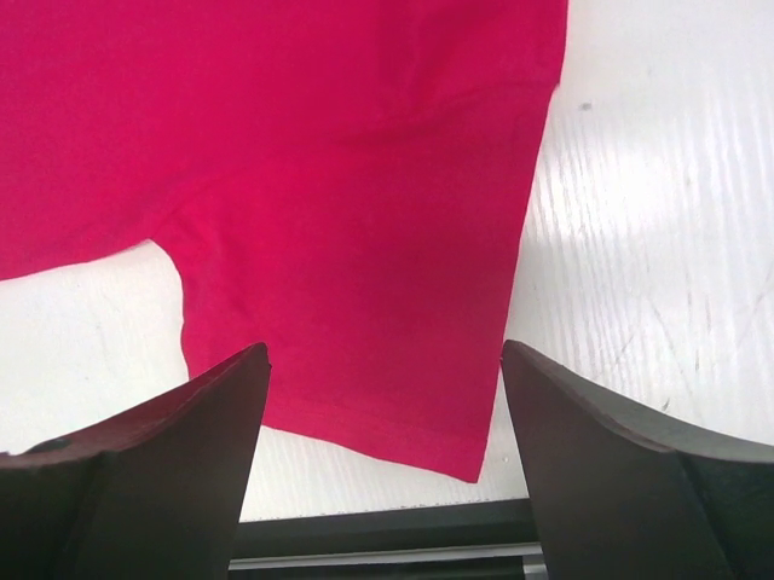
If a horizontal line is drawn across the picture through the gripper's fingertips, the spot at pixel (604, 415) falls below it.
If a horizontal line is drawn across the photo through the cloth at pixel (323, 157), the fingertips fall below it.
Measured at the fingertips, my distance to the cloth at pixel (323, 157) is 122 mm.
